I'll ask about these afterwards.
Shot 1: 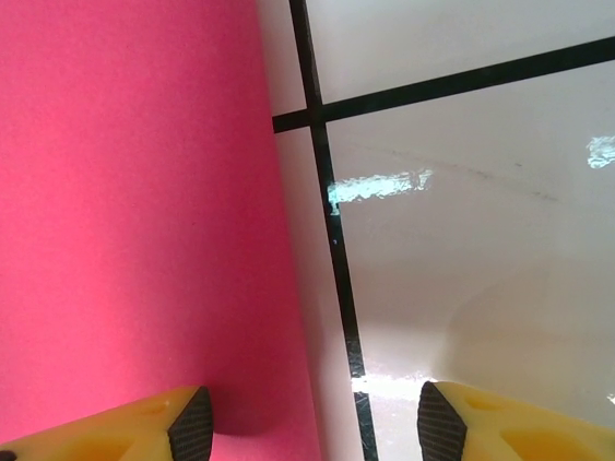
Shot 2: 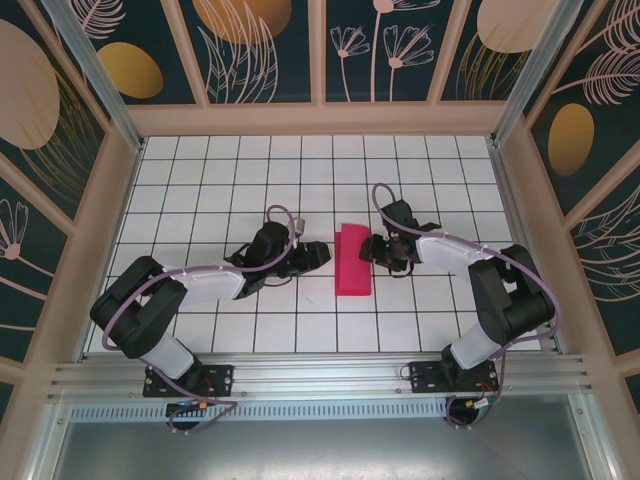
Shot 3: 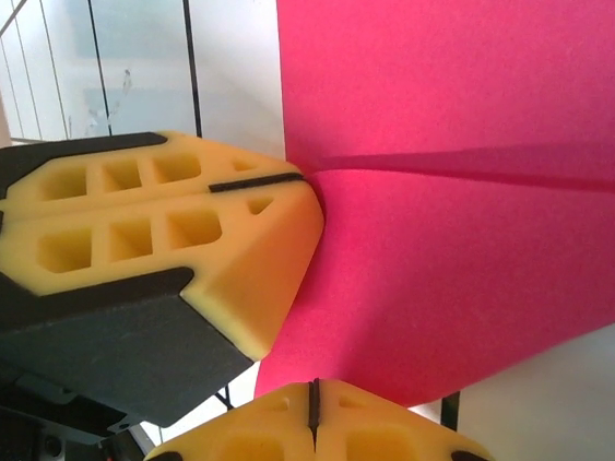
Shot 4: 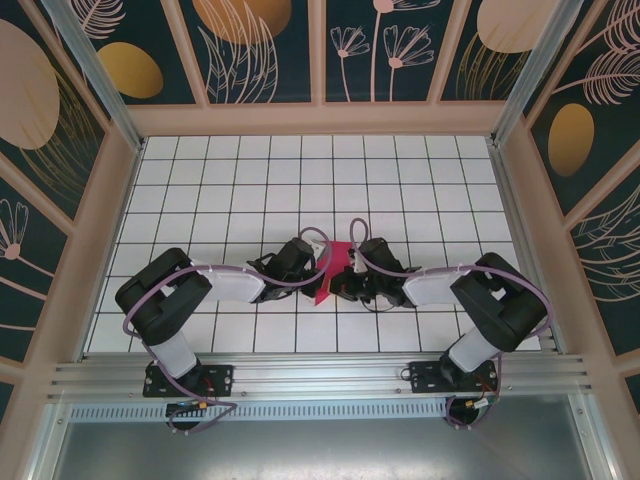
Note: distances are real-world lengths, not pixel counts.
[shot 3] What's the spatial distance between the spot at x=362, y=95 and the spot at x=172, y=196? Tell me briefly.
Approximately 4.4 centimeters.

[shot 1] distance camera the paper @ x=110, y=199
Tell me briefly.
9.8 centimeters, roughly.

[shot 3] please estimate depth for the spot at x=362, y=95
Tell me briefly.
Maybe 8.9 centimeters.

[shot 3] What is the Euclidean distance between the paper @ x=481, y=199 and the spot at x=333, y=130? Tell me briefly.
Best guess: 3.8 centimeters.

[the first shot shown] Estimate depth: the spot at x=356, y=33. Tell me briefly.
I'd say 9.4 centimeters.

